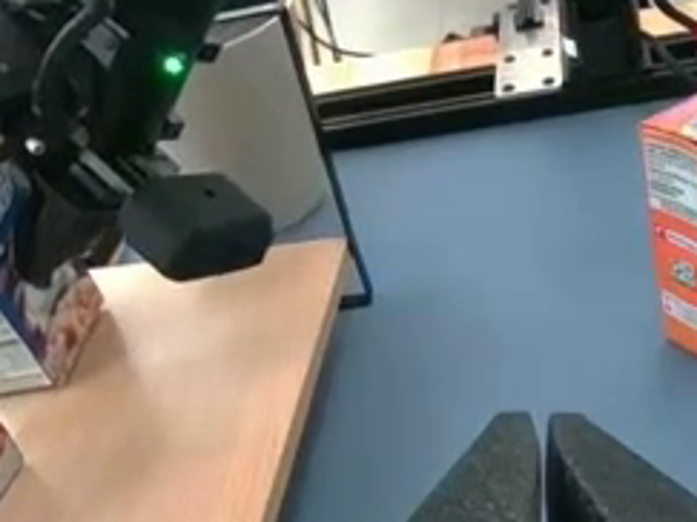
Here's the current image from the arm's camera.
<question>Based on this photo, what's the distance between the surface at (x=53, y=293) and the surface at (x=437, y=385)? Use millimetres.</question>
<answer>199 mm</answer>
<question>Which one's nearer, the surface at (x=437, y=385) or the surface at (x=139, y=506)?</question>
<answer>The surface at (x=139, y=506)</answer>
<question>Find the distance between the surface at (x=259, y=316) and the camera. Use millimetres.</question>
<answer>485 mm</answer>
<question>Given 1000 mm, is the surface at (x=53, y=293) nearer the camera than that?</question>
<answer>Yes</answer>
<question>If you stretched a string from the surface at (x=348, y=190) straight to the surface at (x=678, y=388), how long would it be? Use millimetres.</question>
<answer>304 mm</answer>
